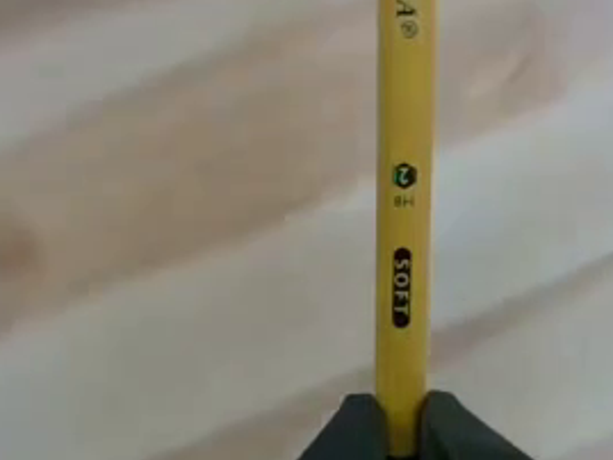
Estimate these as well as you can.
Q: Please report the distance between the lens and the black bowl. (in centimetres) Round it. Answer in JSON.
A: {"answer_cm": null}
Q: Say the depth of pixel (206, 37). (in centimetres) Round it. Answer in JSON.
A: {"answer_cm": 18}
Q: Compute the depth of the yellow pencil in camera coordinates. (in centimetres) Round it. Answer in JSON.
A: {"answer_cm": 9}
